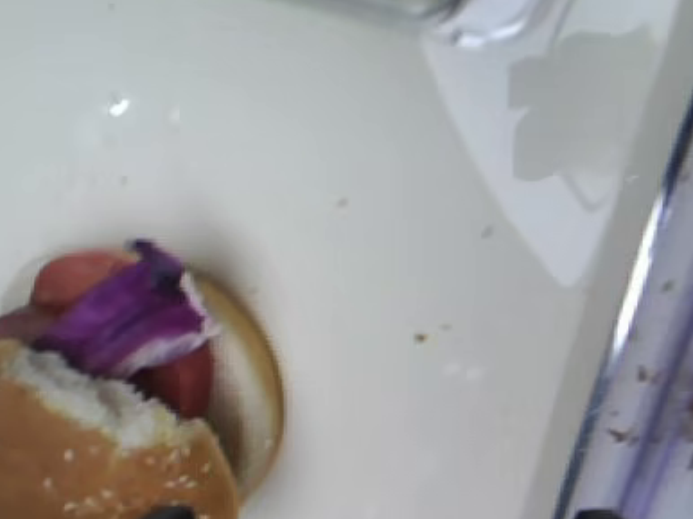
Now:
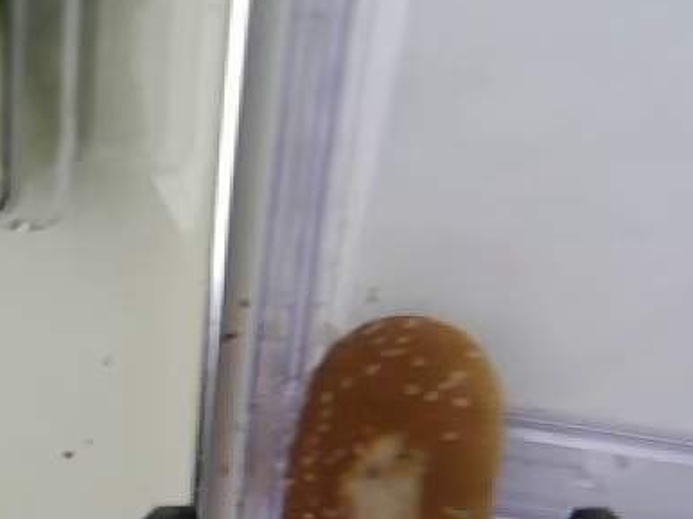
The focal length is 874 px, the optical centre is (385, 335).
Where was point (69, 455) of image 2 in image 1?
[421, 338]
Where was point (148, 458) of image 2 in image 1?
[513, 356]
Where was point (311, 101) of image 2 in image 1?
out of view
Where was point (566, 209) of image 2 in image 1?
out of view
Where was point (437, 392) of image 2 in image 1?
out of view
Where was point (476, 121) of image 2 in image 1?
out of view
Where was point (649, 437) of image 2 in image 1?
out of view
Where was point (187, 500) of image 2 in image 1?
[552, 411]
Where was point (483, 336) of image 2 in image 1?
out of view
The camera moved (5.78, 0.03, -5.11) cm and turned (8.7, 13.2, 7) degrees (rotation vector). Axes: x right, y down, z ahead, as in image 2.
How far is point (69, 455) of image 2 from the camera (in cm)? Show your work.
Match in image 1: (421, 338)
Lens distortion: small
Without the rotation = (421, 338) rotated by (-8.7, -13.2, -7) degrees = (225, 481)
Disparity in x = 225 - 69 = 156 px
Pixels from centre = 225 - 385 = -160 px
Depth = (focal length * move right - pixels from centre * move ahead) / disparity = (874 * 5.78 - (-160) * (-5.11)) / 156 = (5051.72 - 817.6) / 156 = 4234.12 / 156 = 27.1 cm
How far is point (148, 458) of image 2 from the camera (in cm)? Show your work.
Match in image 1: (513, 356)
Lens distortion: small
Without the rotation = (513, 356) rotated by (-8.7, -13.2, -7) degrees = (321, 486)
Disparity in x = 321 - 148 = 173 px
Pixels from centre = 321 - 385 = -64 px
Depth = (focal length * move right - pixels from centre * move ahead) / disparity = (874 * 5.78 - (-64) * (-5.11)) / 173 = (5051.72 - 327.04) / 173 = 4724.68 / 173 = 27.3 cm
